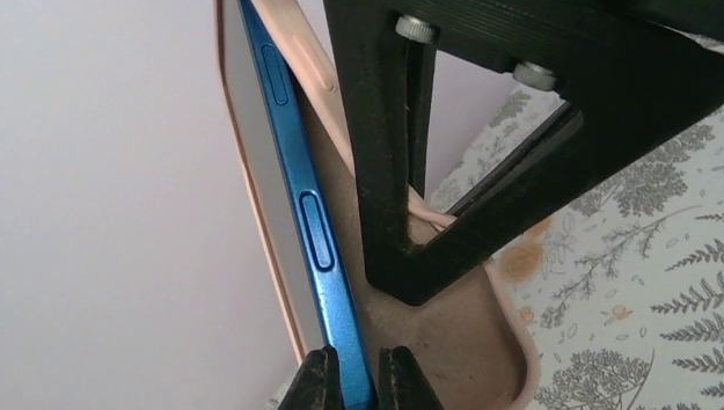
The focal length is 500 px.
Tell me how far into the scene the spot at pixel (549, 317) sits, measured from the camera. In m, please. Answer in a sentence.
In camera coordinates, the spot at pixel (549, 317) has a depth of 0.356 m.

Looking at this photo, what's the depth of the spot at pixel (667, 310)? In m, please. Answer in a sentence.
The spot at pixel (667, 310) appears at a camera distance of 0.307 m.

Does the spot at pixel (563, 64) lie beyond 0.05 m of the camera?
Yes.

Could you estimate how far the spot at pixel (226, 404) is from the camera? In m, please. Answer in a sentence.
The spot at pixel (226, 404) appears at a camera distance of 0.488 m.

What distance is the spot at pixel (379, 4) from the camera at? In m, please. Answer in a sentence.
The spot at pixel (379, 4) is at a depth of 0.081 m.

Work out how far the spot at pixel (545, 101) is from the camera's viewpoint. In m, please. Answer in a sentence.
Looking through the camera, the spot at pixel (545, 101) is about 0.532 m away.

